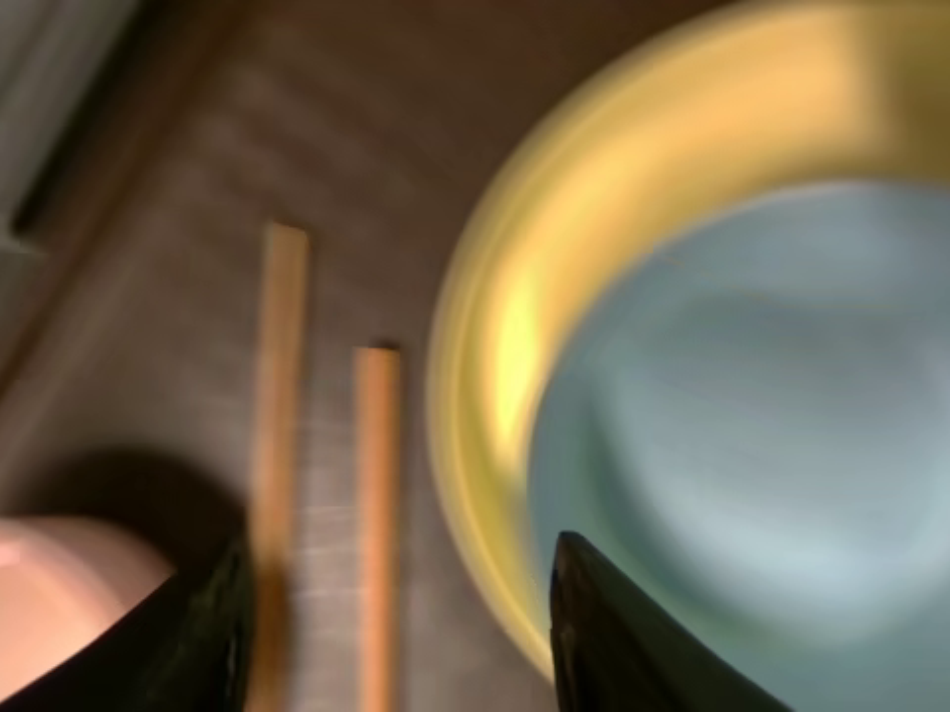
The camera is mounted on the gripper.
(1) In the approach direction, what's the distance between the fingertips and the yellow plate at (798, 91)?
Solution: Still 9.9 centimeters.
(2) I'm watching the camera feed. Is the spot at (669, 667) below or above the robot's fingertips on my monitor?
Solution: The spot at (669, 667) appears below the robot's fingertips in the image.
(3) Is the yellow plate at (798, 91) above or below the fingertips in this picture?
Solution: The yellow plate at (798, 91) appears above the fingertips in the picture.
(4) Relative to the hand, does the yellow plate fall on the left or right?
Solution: That's right.
